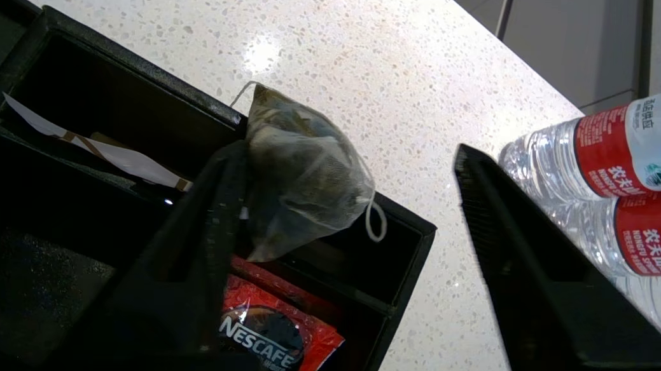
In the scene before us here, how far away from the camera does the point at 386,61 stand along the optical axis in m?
0.309

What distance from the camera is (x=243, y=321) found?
0.179 meters

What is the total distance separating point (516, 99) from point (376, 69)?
0.487ft

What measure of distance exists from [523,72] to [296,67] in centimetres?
23.1

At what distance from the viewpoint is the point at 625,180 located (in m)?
0.289

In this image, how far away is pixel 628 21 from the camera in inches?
28.10

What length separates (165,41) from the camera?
9.32 inches

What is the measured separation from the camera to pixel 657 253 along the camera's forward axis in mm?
290

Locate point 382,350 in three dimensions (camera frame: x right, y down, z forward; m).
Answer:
(0.021, 0.070, 0.177)

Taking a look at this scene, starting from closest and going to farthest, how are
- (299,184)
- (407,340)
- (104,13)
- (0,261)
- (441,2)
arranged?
(299,184) < (0,261) < (104,13) < (407,340) < (441,2)

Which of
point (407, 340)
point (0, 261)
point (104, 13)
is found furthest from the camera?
point (407, 340)

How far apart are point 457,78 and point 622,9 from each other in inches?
24.16

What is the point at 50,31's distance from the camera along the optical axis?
0.134 m

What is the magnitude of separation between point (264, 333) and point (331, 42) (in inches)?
7.83

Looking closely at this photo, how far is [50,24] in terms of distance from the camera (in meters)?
0.133

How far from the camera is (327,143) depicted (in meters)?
0.124

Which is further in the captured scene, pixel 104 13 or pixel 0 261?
pixel 104 13

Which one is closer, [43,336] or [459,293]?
[43,336]

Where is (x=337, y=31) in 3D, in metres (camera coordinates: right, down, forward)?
(0.004, -0.110, 0.293)

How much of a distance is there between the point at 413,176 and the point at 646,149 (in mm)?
148

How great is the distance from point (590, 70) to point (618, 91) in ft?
0.296

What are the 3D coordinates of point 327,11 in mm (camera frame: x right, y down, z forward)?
(-3, -124, 292)

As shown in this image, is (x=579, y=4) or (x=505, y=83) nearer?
(x=505, y=83)
